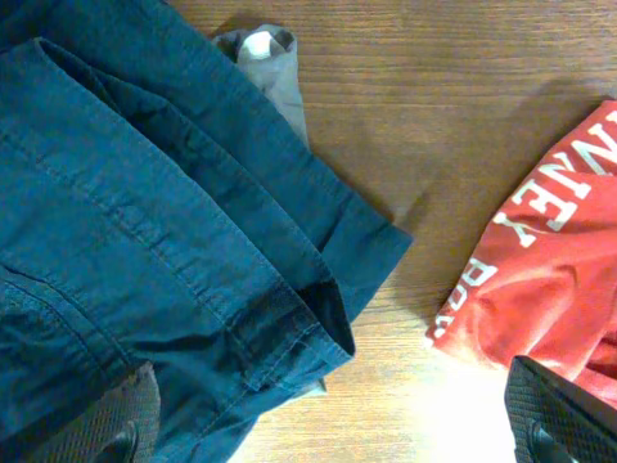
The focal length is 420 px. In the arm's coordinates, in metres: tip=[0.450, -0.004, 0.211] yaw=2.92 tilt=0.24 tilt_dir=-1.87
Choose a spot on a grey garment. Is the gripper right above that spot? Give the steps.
Grey garment: at (266, 58)
Where the gripper would land: (328, 226)
Offset right in the image: about -0.039 m
Offset up in the image: about 0.104 m
Image right, in the arm's axes = (cos(yaw), sin(yaw)) = (cos(2.92), sin(2.92)) = (-0.976, 0.220)
Image up, in the arm's axes = (-sin(yaw), cos(yaw)) = (-0.220, -0.976)
Move = offset right * image right + offset up * image up = -0.039 * (-0.976, 0.220) + 0.104 * (-0.220, -0.976) = (0.015, -0.110) m
New position = tip + move = (0.450, -0.004) + (0.015, -0.110) = (0.465, -0.114) m
Distance to move = sqrt(0.015^2 + (-0.110)^2) = 0.111 m
Lined up (within 0.02 m)? 0.111 >= 0.02, so no
